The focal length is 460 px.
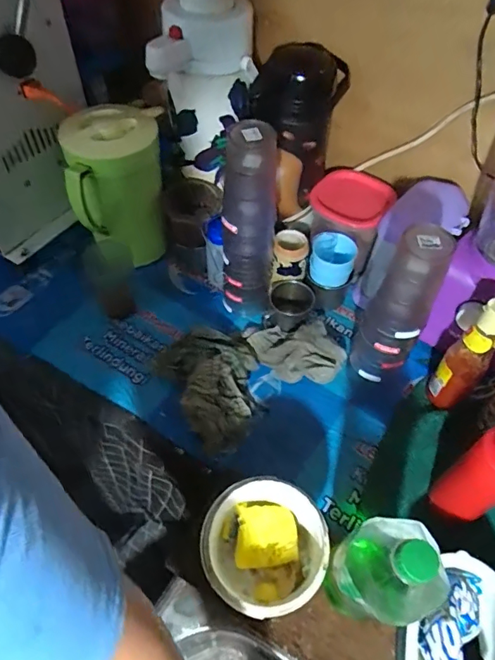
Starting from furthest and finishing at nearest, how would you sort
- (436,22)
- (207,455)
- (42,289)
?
(42,289), (436,22), (207,455)

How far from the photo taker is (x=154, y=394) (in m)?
0.720

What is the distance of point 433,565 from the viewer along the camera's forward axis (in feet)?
1.108

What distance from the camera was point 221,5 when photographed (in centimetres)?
65.5

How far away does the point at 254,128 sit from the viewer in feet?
1.971

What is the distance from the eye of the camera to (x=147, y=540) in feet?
2.797

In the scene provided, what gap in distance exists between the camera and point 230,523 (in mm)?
550

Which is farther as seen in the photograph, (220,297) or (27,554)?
(220,297)

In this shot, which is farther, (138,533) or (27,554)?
(138,533)

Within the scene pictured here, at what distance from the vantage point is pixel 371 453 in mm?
687

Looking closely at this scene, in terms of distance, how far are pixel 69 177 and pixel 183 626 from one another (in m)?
0.654

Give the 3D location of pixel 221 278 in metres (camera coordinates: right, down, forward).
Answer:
(-0.044, -0.086, 0.763)

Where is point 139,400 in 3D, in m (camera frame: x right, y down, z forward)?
(-0.170, 0.111, 0.721)

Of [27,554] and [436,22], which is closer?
[27,554]

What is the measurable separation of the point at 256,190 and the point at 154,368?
326 millimetres

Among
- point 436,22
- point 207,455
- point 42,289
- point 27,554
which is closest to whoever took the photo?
point 27,554

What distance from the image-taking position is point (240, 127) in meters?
0.604

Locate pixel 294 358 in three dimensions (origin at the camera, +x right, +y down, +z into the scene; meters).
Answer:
(0.074, 0.045, 0.727)

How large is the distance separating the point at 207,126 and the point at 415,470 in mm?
630

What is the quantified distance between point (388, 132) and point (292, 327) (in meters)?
0.401

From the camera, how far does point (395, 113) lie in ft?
2.710

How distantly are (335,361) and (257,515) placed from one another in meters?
0.287

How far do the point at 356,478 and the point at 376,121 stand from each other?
62.6 centimetres
